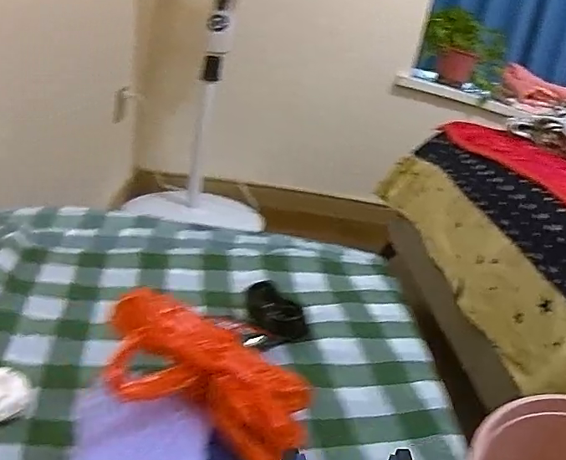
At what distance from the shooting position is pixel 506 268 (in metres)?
0.702

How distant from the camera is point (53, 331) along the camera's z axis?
0.368 meters

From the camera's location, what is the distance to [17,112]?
2.084ft

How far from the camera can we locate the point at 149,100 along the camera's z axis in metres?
1.512

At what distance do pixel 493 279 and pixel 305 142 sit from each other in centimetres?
98.0

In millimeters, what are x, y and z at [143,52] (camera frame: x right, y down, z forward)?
(-407, -524, 1396)

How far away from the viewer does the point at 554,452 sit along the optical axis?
386 mm

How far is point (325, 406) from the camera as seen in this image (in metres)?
0.332

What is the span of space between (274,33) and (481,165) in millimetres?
842

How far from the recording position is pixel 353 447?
0.298 meters

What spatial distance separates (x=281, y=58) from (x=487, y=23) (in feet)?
3.765

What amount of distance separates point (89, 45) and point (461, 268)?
0.797 m

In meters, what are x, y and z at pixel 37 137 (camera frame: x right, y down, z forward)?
(-0.380, -0.157, 0.729)

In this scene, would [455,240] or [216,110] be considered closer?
[455,240]

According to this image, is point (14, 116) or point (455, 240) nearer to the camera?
point (14, 116)

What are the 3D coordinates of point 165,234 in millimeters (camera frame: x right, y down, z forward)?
(-123, 2, 532)

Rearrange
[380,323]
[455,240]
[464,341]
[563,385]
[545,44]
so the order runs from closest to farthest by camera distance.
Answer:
1. [380,323]
2. [563,385]
3. [464,341]
4. [455,240]
5. [545,44]

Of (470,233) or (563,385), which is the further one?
(470,233)

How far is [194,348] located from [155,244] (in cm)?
26.4

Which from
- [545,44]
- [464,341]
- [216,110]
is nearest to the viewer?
[464,341]

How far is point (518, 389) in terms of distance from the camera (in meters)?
0.604

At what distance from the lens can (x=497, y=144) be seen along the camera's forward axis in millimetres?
905

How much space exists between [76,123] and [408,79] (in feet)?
3.372
